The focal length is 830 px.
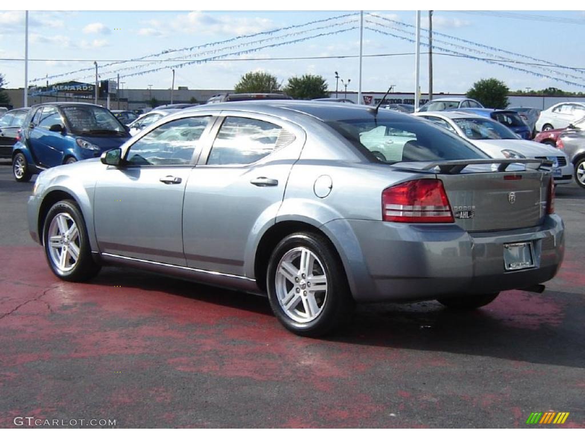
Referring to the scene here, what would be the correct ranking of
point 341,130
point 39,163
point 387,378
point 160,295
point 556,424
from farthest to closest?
point 39,163
point 160,295
point 341,130
point 387,378
point 556,424

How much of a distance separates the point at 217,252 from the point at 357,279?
4.11 feet

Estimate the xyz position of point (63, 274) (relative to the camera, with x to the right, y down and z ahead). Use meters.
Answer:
(-2.04, 0.49, 7.37)

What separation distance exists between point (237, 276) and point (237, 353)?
859 millimetres

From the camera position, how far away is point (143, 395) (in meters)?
4.38

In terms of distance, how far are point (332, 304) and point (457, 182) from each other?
3.66ft

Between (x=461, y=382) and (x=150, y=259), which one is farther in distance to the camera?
(x=150, y=259)

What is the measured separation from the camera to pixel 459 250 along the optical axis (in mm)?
5066

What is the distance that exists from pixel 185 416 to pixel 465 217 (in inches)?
86.1

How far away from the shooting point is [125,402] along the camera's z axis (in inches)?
168

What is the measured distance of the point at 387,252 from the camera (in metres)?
5.11

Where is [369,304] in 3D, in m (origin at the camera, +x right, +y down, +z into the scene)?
(0.62, 0.69, 6.68)

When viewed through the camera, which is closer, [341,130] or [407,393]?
[407,393]

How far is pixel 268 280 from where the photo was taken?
18.8 feet

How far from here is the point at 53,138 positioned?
16469mm

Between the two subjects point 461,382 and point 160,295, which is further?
point 160,295

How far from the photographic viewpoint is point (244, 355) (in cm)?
518

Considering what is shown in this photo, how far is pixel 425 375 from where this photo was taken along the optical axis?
479 cm

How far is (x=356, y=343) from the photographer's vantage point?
5480mm

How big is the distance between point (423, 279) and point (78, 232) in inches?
134

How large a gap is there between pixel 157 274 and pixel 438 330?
2751 millimetres

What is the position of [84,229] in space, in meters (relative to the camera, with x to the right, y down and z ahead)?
(-1.79, 0.09, 7.10)

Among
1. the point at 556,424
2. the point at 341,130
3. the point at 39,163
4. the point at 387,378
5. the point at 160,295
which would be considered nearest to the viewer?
the point at 556,424
